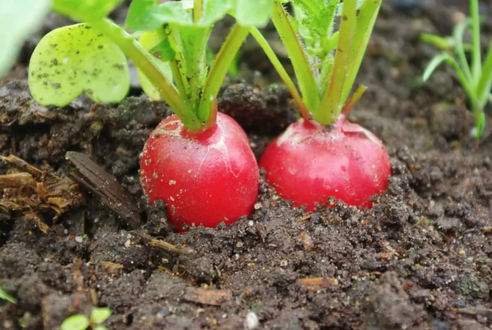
Q: how far away is the wood chip @ column 103, row 187 from the camera in this shot
A: 17.1 cm from the camera.
Q: Please compute the straight-line distance between the green stalk @ column 148, row 71 and the red radish @ column 326, row 164.
A: It comes to 4.7 cm.
Q: Can you estimate how wide the green stalk @ column 148, row 71 actually is?
A: Roughly 0.3 cm.
Q: Estimate the wood chip @ column 103, row 187's real width, not how big it looks in the image.
A: About 0.6 cm.
Q: Width across the green leaf @ column 77, row 67, please.
A: Roughly 2.3 cm.
